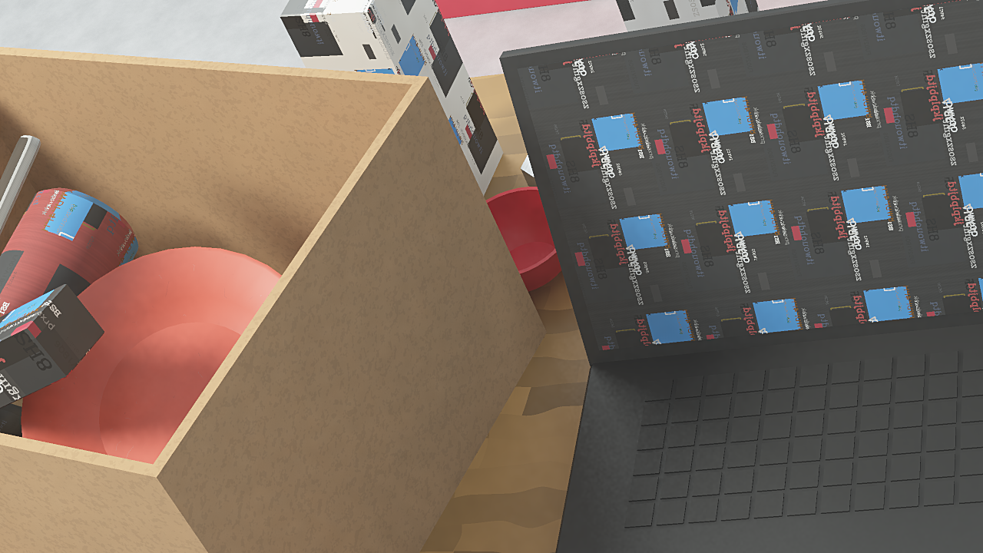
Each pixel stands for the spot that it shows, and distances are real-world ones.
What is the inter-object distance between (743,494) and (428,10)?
40.9 centimetres

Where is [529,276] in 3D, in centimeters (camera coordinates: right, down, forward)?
(2.4, 0.0, 137.4)

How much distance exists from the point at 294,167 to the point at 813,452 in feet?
1.24

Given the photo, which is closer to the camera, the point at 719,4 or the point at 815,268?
the point at 815,268

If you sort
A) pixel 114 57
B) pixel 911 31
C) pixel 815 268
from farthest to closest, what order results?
pixel 114 57
pixel 815 268
pixel 911 31

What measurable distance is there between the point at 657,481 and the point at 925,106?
0.863ft

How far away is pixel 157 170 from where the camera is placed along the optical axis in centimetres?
143.1

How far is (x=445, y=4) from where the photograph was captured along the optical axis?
3.18 meters

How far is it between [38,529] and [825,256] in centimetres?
47.5

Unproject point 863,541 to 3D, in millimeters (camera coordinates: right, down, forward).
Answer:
(202, 144, 1160)

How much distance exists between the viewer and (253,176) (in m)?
1.38

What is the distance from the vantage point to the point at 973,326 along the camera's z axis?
1242 millimetres

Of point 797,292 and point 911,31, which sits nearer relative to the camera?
point 911,31

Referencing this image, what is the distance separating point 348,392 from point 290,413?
2.04 inches

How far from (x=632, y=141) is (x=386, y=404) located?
0.21 metres

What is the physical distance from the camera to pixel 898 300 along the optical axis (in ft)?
4.09

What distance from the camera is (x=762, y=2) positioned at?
9.754 ft

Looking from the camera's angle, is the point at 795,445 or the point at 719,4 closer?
the point at 795,445

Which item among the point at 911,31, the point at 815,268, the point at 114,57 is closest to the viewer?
the point at 911,31

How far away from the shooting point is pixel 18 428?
55.42 inches

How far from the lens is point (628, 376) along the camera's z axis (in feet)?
4.29

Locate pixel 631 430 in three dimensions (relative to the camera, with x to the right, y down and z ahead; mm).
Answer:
(83, 92, 1275)

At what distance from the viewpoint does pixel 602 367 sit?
1320 millimetres
